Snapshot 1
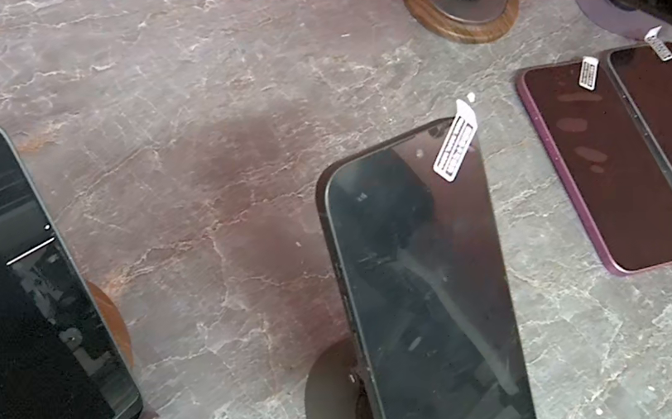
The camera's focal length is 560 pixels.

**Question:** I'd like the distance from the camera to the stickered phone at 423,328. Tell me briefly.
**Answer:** The depth of the stickered phone at 423,328 is 8.5 inches.

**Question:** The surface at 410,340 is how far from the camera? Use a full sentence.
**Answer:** The distance between the camera and the surface at 410,340 comes out to 8.5 inches.

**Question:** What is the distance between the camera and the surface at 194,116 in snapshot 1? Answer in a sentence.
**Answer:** The surface at 194,116 in snapshot 1 sits 13.7 inches from the camera.

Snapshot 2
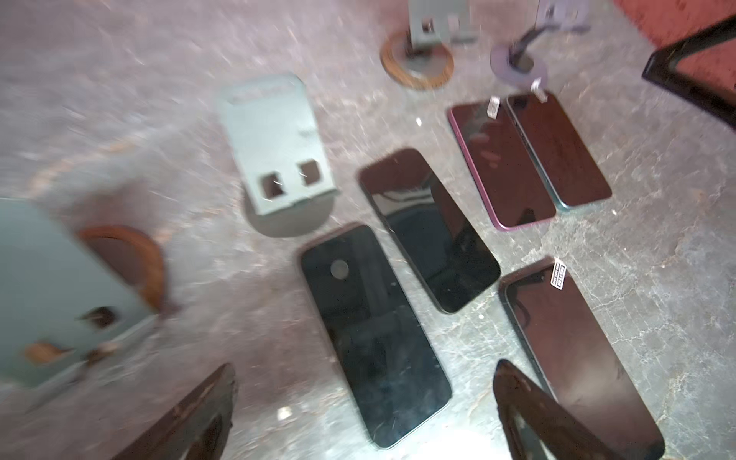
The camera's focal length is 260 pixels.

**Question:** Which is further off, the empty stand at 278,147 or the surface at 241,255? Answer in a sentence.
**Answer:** Of the empty stand at 278,147 and the surface at 241,255, the one with the larger depth is the surface at 241,255.

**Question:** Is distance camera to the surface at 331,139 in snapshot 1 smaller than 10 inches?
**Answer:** no

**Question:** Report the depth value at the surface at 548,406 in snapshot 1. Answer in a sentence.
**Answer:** The camera sees the surface at 548,406 in snapshot 1 at a depth of 12.8 inches.

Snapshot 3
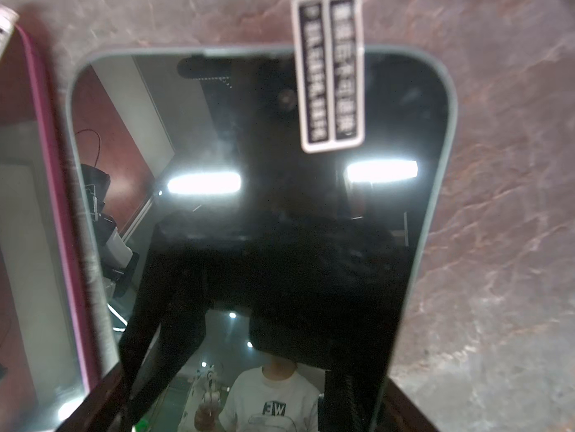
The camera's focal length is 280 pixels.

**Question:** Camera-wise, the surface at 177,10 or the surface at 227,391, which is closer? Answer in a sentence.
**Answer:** Checking the surface at 177,10 against the surface at 227,391, the one with less depth is the surface at 227,391.

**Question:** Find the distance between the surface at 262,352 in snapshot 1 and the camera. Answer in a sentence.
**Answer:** The surface at 262,352 in snapshot 1 is at a depth of 11.7 inches.

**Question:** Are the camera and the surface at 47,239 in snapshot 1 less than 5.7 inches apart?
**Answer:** no

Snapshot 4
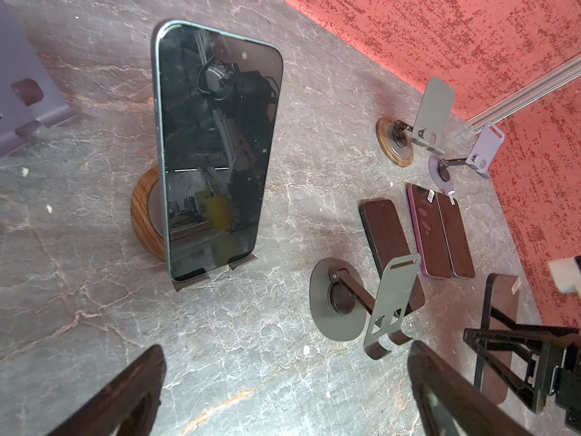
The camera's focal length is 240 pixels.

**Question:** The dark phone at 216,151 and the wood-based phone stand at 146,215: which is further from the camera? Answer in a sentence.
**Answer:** Comparing the dark phone at 216,151 with the wood-based phone stand at 146,215, the object at greater depth is the wood-based phone stand.

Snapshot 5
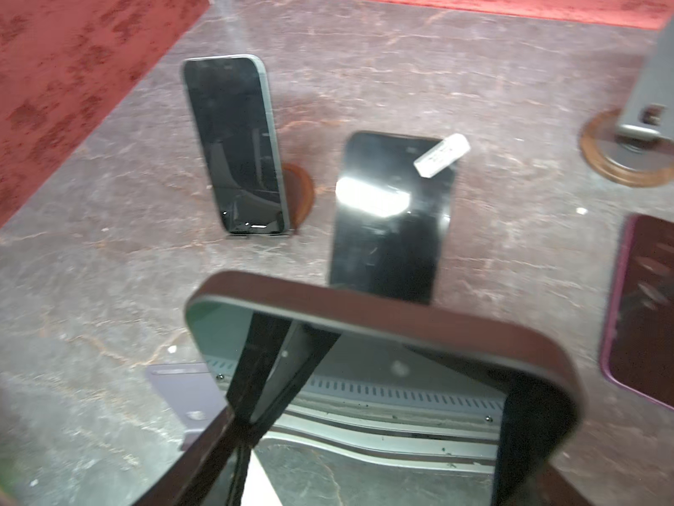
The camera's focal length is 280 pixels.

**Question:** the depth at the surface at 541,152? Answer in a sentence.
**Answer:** From the lens, the surface at 541,152 is about 11.5 inches away.

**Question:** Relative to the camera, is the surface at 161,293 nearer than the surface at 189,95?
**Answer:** no

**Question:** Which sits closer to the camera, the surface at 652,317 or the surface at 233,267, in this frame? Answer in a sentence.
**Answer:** Of the surface at 652,317 and the surface at 233,267, the camera is closer to the surface at 652,317.

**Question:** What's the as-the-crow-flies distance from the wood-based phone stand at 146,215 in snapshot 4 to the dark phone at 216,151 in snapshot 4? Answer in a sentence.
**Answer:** The distance of the wood-based phone stand at 146,215 in snapshot 4 from the dark phone at 216,151 in snapshot 4 is about 3.6 inches.

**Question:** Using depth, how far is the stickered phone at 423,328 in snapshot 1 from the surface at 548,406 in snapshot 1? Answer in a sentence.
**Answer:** The actual distance between the stickered phone at 423,328 in snapshot 1 and the surface at 548,406 in snapshot 1 is close to 5.9 inches.

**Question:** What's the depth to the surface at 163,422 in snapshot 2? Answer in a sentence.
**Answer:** The surface at 163,422 in snapshot 2 is at a depth of 2.6 inches.

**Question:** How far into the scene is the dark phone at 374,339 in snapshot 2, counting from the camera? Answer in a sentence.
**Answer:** From the lens, the dark phone at 374,339 in snapshot 2 is about 8.0 inches away.

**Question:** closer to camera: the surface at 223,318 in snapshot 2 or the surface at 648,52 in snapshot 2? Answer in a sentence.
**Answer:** Of the surface at 223,318 in snapshot 2 and the surface at 648,52 in snapshot 2, nearest the camera position is the surface at 223,318 in snapshot 2.

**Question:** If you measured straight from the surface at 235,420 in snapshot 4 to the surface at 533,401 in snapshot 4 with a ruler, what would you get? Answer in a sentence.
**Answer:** Between the surface at 235,420 in snapshot 4 and the surface at 533,401 in snapshot 4, the distance is 10.7 inches.

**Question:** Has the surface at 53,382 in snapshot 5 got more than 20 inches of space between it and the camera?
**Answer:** no

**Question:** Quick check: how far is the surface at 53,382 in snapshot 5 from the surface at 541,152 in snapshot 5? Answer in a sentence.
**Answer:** The vector from the surface at 53,382 in snapshot 5 to the surface at 541,152 in snapshot 5 has a length of 21.7 inches.

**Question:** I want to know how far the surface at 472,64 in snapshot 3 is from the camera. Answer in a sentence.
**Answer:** Seen from the camera, the surface at 472,64 in snapshot 3 lies at a depth of 5.1 inches.

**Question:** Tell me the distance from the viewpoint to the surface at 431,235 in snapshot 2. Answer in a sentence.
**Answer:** From where the picture was taken, the surface at 431,235 in snapshot 2 is about 9.4 inches away.

